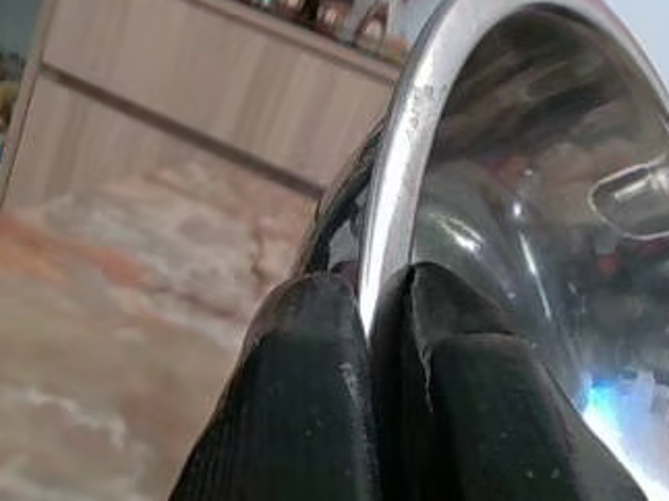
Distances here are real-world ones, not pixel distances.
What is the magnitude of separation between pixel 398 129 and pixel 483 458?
0.05 metres

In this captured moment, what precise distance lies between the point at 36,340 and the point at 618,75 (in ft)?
1.14

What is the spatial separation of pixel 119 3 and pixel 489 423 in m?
1.06

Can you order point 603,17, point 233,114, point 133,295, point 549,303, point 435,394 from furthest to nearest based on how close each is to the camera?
point 233,114 > point 133,295 > point 549,303 > point 603,17 > point 435,394

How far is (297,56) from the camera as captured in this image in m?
1.00

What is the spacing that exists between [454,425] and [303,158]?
968 mm

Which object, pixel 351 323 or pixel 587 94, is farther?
pixel 587 94

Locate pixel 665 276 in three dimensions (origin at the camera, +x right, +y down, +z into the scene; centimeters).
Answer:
(8.5, 0.7, 21.9)

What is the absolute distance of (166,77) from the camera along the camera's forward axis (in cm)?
104.9

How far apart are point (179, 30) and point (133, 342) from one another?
0.64 meters

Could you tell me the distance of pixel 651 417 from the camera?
8.62 inches

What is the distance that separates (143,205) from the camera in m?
0.71

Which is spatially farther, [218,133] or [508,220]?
[218,133]

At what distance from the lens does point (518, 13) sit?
14.2 cm

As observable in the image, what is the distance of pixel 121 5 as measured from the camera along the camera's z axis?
1043mm

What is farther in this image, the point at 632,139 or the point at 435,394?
the point at 632,139

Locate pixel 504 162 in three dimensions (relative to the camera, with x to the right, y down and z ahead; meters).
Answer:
(0.038, -0.020, 0.191)

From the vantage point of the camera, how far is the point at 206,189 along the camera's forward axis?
0.82m

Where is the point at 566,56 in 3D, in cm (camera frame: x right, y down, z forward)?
(4.8, -4.0, 17.6)

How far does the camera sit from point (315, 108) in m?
1.01

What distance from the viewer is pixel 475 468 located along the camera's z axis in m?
0.07

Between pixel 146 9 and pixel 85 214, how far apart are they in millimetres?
479

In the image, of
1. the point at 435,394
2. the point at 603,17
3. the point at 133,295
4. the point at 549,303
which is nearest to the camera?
the point at 435,394
